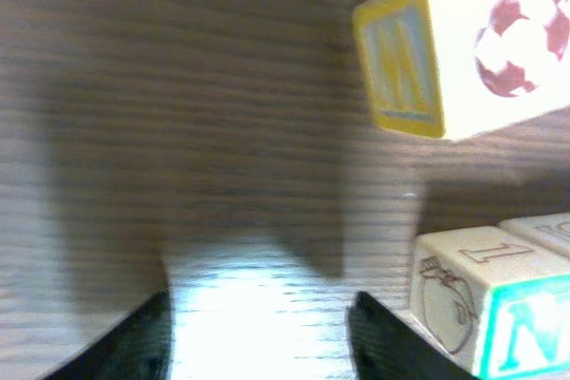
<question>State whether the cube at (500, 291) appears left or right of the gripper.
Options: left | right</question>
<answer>right</answer>
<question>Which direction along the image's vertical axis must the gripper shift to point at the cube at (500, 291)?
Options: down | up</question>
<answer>up</answer>
